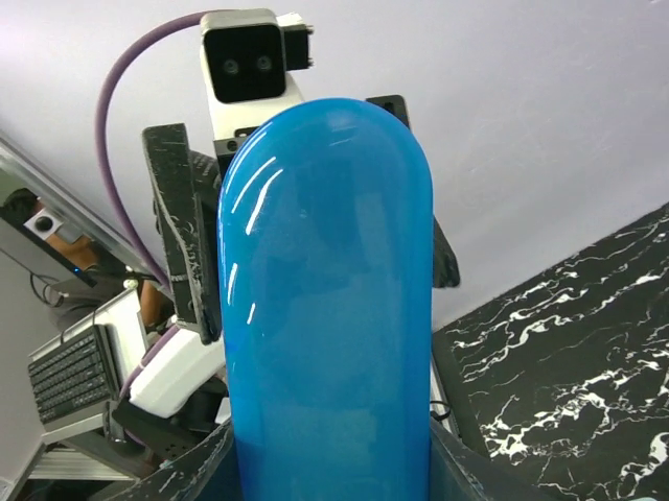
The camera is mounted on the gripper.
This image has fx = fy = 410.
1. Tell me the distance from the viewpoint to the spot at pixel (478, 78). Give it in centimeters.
54.0
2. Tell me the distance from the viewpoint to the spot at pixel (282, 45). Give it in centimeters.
22.6
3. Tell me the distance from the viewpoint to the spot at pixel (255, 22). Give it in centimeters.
21.7
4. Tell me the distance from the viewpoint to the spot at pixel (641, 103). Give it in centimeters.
47.0
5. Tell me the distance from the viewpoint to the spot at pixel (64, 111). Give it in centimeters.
53.1
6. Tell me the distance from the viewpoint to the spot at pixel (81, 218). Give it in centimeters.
54.5
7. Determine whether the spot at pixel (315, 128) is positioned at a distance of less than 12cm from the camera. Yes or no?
yes
